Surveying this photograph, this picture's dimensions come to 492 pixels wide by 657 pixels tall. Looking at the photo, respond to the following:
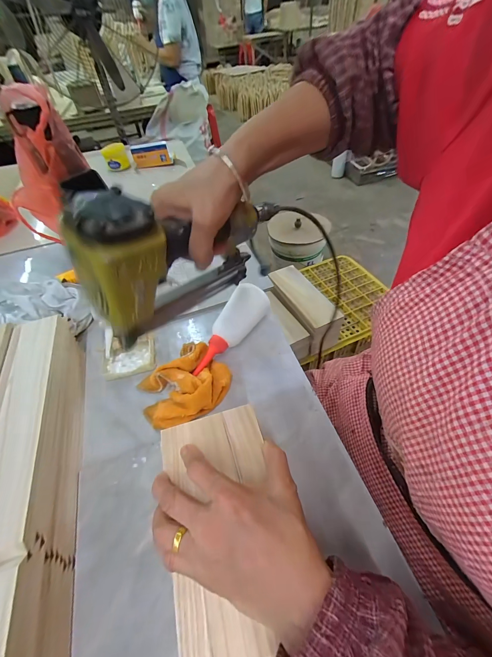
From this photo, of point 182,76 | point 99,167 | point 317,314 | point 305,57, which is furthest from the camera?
point 182,76

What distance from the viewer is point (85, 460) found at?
32.8 centimetres

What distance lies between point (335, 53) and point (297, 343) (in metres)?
0.616

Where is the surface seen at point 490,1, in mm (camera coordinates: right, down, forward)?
(147, -197, 162)

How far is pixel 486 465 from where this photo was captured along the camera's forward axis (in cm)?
12.9

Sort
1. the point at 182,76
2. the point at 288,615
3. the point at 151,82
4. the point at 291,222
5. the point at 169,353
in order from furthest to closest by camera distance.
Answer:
1. the point at 182,76
2. the point at 151,82
3. the point at 291,222
4. the point at 169,353
5. the point at 288,615

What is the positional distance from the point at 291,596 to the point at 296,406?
202 millimetres

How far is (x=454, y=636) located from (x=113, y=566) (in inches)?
12.49

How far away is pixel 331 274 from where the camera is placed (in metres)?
1.095

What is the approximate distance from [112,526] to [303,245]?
1.232 meters

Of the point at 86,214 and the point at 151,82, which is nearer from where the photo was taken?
the point at 86,214

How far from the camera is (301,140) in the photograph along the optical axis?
25.9 cm

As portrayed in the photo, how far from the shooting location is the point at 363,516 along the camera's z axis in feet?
0.919

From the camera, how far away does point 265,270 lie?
166.5cm

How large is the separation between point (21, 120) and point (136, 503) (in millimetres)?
625

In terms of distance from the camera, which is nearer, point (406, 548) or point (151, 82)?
point (406, 548)

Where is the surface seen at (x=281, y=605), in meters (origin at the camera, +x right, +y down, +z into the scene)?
(0.022, 0.174, 0.168)

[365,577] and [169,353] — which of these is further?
[169,353]

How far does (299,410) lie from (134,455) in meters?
0.214

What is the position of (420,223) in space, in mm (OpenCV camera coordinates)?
(155, -93, 238)

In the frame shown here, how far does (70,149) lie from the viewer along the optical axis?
19.84 inches

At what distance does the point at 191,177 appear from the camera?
0.229 meters

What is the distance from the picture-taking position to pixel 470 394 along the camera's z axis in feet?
0.456
